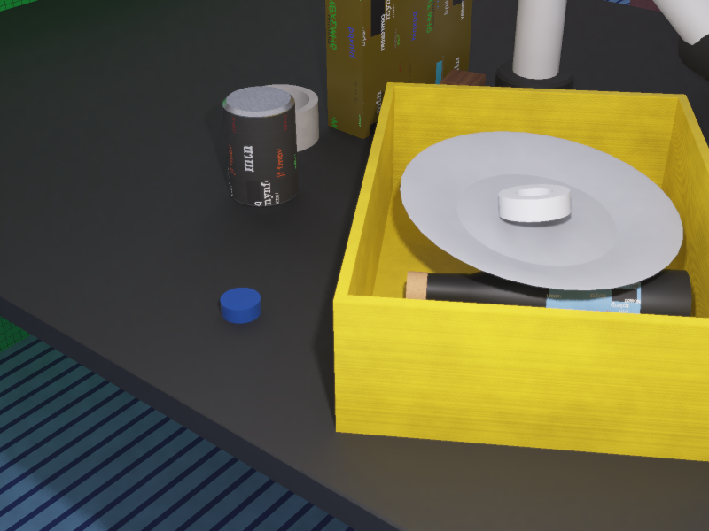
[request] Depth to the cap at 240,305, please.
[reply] 84.5 centimeters
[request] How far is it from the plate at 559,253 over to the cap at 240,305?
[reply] 27.7 centimeters
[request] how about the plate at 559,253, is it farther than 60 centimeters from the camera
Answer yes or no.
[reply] yes
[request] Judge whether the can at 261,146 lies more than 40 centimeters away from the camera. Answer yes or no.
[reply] yes
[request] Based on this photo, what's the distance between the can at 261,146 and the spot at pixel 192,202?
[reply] 10.9 centimeters
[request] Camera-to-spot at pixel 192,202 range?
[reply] 103.4 centimeters
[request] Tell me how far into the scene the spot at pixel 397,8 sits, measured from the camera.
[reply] 112.1 centimeters
